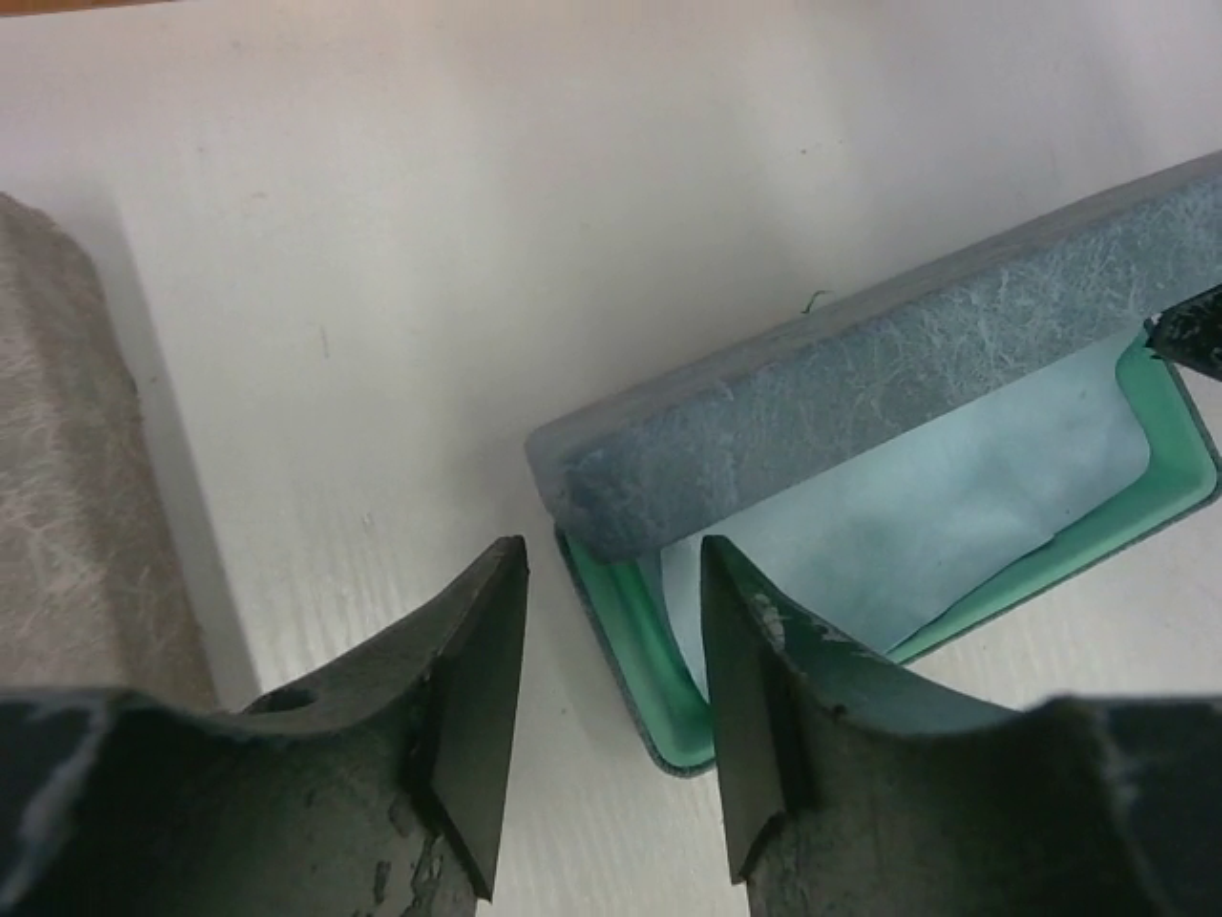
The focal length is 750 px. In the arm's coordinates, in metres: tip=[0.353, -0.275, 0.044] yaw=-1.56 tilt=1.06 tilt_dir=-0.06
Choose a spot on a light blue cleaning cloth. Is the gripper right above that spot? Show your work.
Light blue cleaning cloth: pixel (888, 535)
Going straight down, the gripper lands at: (610, 553)
Error right in the picture ≈ 0.071 m
Error up in the picture ≈ 0.005 m
Picture right, in the arm's axes = (cos(yaw), sin(yaw)) = (cos(-1.56), sin(-1.56)) = (0.011, -1.000)
Picture up, in the arm's axes = (-sin(yaw), cos(yaw)) = (1.000, 0.011)
Move = error right · picture right + error up · picture up = 0.071 · (0.011, -1.000) + 0.005 · (1.000, 0.011) = (0.006, -0.071) m
Target = tip + move = (0.353, -0.275) + (0.006, -0.071) = (0.359, -0.346) m
Length of the move = √(0.006² + (-0.071)²) = 0.071 m
Lined up (within 0.02 m)? 0.071 ≥ 0.02, so no
